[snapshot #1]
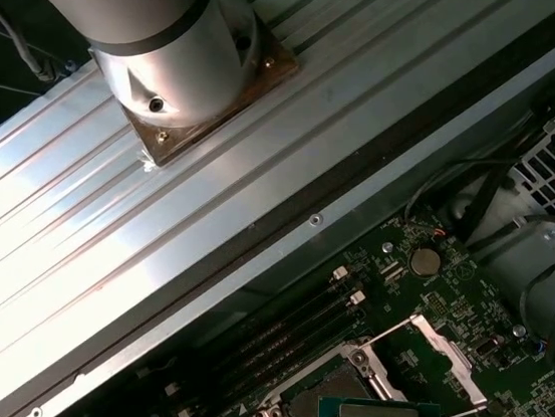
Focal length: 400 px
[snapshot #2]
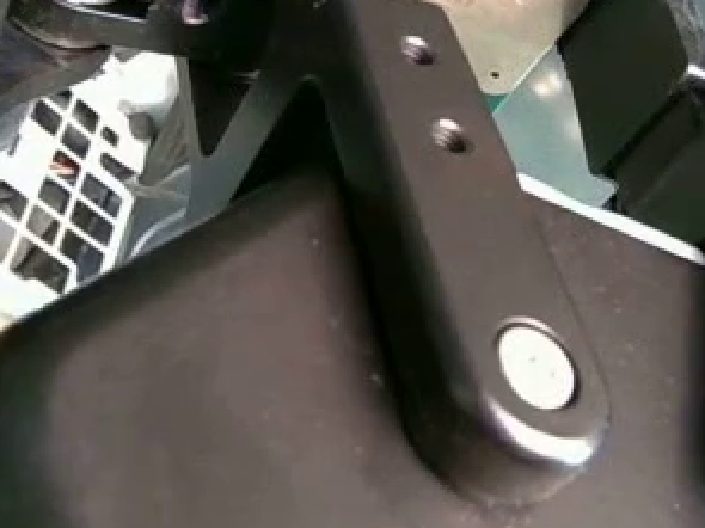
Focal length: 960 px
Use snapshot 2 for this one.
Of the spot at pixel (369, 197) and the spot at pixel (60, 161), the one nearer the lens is the spot at pixel (369, 197).
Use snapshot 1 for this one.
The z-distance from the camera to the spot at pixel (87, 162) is 34.6 cm.
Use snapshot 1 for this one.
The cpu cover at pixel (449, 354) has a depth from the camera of 23.3 cm.
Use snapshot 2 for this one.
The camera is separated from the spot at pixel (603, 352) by 6.9 cm.
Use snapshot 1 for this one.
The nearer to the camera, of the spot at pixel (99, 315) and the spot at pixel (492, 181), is the spot at pixel (492, 181).
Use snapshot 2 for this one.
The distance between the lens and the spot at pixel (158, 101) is 35.3 cm.
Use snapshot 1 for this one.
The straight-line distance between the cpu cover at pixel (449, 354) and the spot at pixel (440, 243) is 6.9 cm.
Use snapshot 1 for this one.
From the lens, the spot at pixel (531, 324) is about 24.6 cm away.
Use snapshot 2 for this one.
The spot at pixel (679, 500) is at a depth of 6.4 cm.
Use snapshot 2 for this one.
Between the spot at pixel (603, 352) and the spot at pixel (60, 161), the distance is 28.3 cm.
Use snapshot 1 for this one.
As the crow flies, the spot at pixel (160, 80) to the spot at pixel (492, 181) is 24.1 cm.
